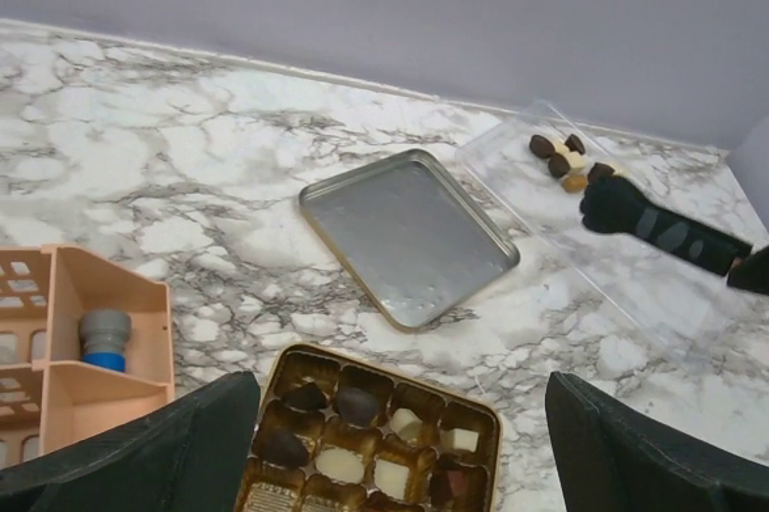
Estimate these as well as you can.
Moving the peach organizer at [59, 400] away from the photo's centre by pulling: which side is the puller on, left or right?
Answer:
left
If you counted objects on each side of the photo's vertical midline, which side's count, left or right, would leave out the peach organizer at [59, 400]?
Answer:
right
